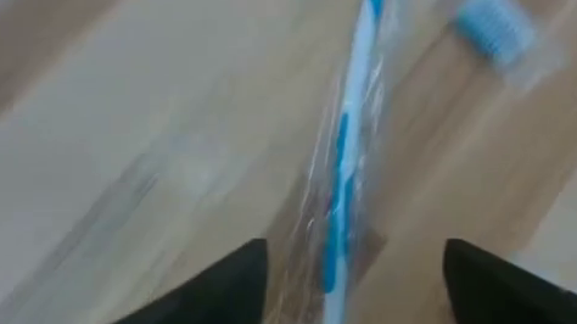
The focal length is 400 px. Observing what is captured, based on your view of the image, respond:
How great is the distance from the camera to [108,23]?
0.504 feet

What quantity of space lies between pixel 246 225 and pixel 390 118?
6.8cm

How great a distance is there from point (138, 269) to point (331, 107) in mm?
90

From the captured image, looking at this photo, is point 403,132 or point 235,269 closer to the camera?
point 235,269

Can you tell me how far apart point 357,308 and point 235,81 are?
0.10 metres

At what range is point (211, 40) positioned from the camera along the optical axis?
154mm

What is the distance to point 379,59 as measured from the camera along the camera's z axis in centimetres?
15.6

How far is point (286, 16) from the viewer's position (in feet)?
0.52

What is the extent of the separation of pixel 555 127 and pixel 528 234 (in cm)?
4.7

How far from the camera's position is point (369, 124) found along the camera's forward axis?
151 mm

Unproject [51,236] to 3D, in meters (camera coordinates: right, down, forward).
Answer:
(-0.079, 0.025, 0.139)

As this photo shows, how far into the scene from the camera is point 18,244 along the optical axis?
138mm

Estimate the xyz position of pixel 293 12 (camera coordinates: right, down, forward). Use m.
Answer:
(0.003, -0.058, 0.158)

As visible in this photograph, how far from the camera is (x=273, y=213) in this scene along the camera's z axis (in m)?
0.14

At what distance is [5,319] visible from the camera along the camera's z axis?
0.437 feet

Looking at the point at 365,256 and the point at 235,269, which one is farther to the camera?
the point at 365,256

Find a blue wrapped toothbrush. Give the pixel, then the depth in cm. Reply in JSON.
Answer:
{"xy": [343, 190], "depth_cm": 14.5}
